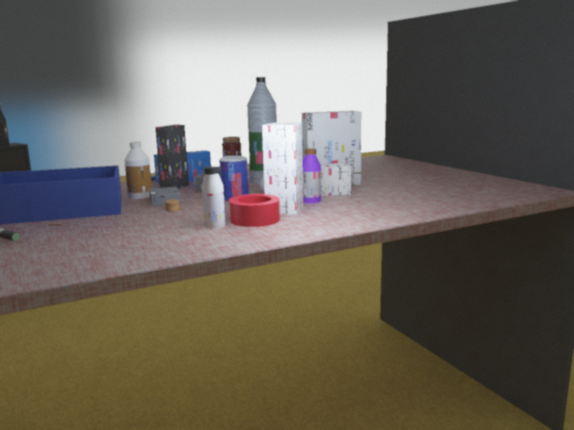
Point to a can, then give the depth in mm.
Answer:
[234,176], 1335 mm

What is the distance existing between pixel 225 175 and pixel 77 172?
1.298ft

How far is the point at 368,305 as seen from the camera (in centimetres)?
242.3

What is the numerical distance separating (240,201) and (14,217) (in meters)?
0.512

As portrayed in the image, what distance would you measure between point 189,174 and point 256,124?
276 mm

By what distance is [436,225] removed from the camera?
3.782ft

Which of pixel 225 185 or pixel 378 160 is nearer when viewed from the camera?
pixel 225 185

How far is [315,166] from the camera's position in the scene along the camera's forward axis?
4.269ft

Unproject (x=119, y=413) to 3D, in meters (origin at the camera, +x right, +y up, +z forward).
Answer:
(-0.534, -0.634, 1.679)

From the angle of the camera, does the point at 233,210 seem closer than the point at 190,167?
Yes

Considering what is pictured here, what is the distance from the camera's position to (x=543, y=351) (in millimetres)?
1549

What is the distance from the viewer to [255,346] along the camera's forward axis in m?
2.081

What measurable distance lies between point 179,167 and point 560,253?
3.598ft

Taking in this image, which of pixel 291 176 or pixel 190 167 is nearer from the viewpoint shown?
pixel 291 176

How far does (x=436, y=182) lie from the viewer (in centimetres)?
154.5

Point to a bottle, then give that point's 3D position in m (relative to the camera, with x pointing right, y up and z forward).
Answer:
(137, 172), at (-0.397, 0.113, 1.399)

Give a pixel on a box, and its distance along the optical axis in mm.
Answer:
[283, 165], 1189 mm

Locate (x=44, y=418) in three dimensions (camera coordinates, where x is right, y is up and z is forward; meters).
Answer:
(-0.765, -0.644, 1.661)

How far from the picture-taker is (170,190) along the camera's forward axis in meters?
1.378

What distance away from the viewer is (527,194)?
1.363 meters
